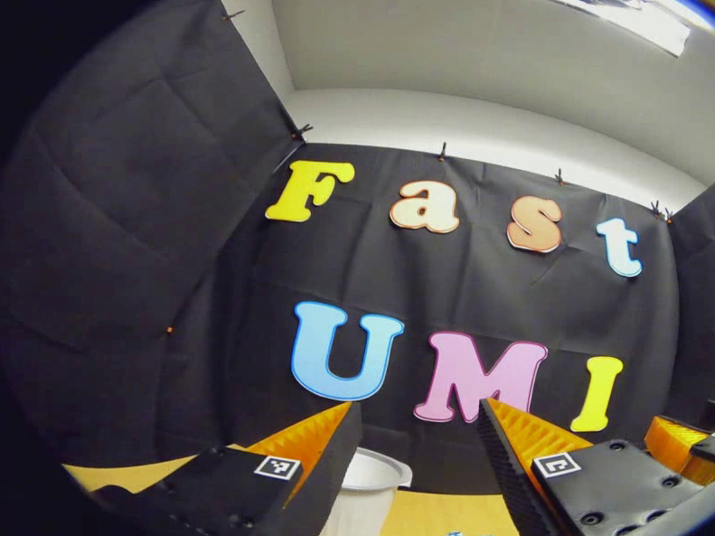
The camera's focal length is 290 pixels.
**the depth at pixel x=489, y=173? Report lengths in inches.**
Around 32.5 in.

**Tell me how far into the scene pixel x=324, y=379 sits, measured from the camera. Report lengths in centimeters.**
Maybe 71.0 cm.

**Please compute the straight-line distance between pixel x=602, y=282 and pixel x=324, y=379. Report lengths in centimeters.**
I get 82.1 cm.

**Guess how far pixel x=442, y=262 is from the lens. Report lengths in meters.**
0.748 m, roughly.

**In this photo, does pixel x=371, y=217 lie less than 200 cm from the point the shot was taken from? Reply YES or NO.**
YES

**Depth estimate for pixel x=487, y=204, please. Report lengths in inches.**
It's 31.0 in away.

